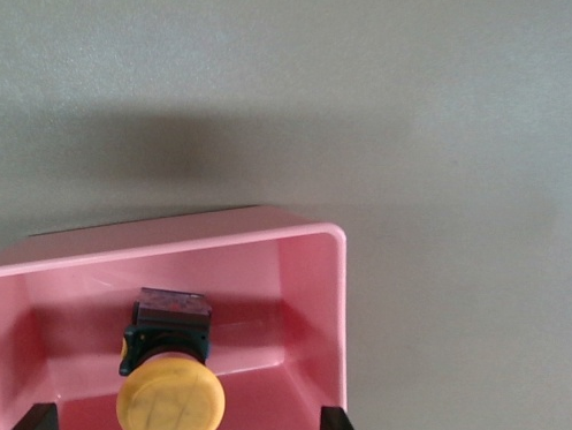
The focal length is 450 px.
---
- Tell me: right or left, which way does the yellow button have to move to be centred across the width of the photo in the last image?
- Right.
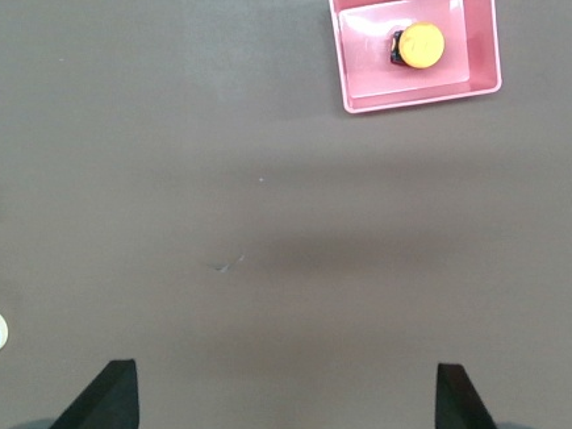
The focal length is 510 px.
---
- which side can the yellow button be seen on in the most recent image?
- Right.
